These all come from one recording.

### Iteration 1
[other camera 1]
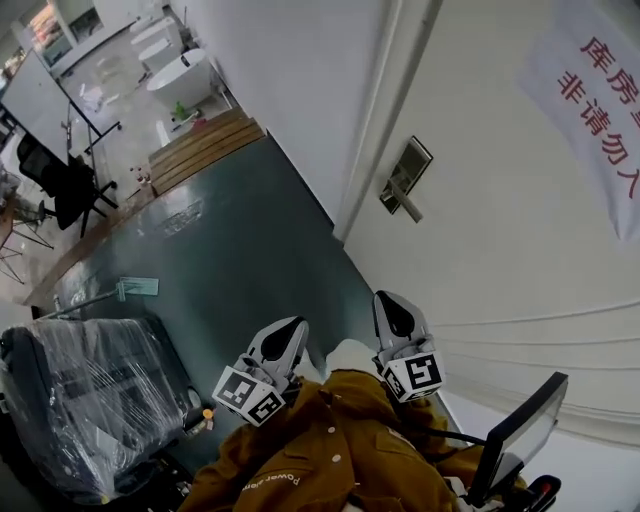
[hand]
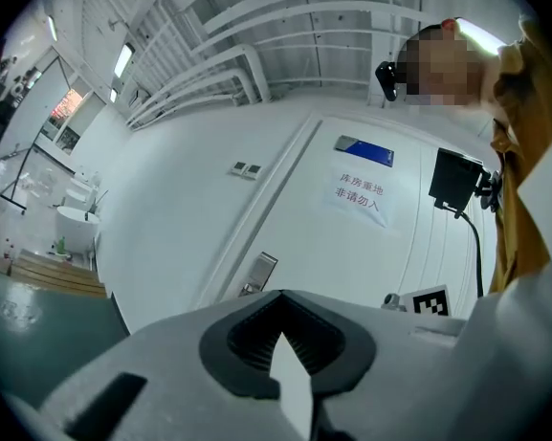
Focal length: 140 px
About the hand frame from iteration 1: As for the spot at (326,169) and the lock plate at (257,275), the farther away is the spot at (326,169).
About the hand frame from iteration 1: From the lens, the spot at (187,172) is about 95.0 centimeters away.

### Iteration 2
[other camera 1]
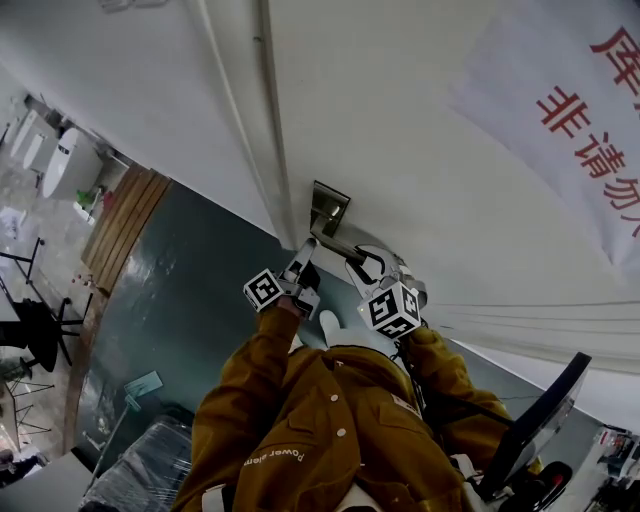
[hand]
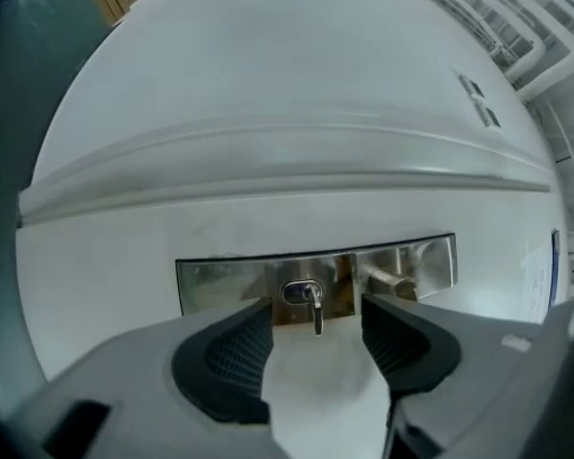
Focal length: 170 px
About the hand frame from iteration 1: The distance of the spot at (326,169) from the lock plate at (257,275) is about 54.3 centimeters.
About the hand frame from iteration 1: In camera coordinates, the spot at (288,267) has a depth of 51.4 centimeters.
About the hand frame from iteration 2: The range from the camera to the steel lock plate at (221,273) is 15.1 centimeters.
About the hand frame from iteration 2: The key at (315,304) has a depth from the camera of 14.3 centimeters.
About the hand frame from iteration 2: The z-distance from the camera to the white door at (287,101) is 19.5 centimeters.
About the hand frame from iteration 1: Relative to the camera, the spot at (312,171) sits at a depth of 63.9 centimeters.
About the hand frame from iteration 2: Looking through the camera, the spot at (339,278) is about 15.2 centimeters away.
